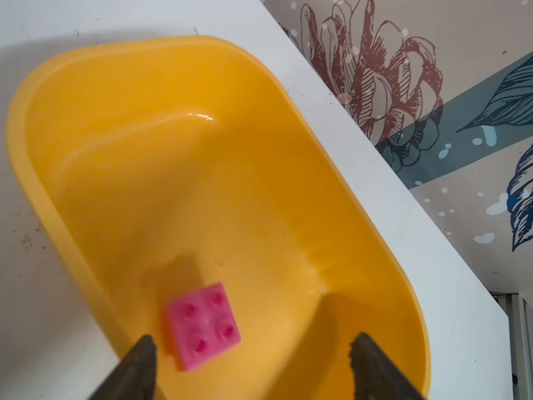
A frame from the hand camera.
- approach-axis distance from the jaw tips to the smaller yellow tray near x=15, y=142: 0.041 m
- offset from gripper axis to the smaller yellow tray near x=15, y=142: 0.086 m left, then 0.051 m up
